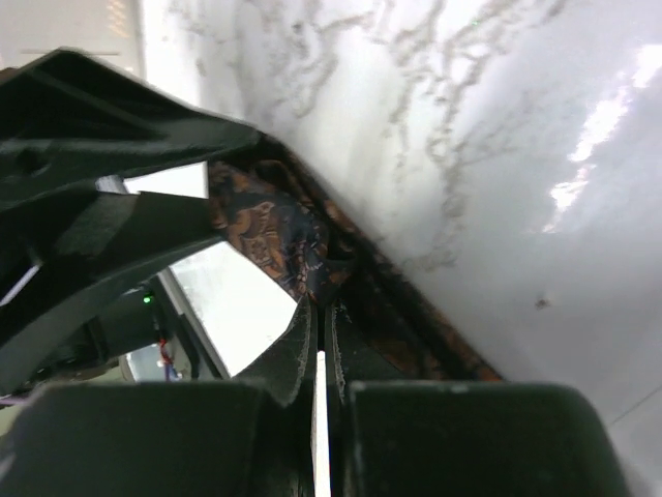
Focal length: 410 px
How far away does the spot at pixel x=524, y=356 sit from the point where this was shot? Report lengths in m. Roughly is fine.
0.11 m
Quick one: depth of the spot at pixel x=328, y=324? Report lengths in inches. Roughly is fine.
5 in
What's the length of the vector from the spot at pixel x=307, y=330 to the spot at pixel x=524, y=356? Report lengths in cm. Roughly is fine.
6 cm
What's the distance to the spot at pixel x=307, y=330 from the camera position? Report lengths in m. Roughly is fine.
0.11 m
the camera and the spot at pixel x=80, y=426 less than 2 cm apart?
No
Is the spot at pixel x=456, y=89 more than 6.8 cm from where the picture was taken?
Yes
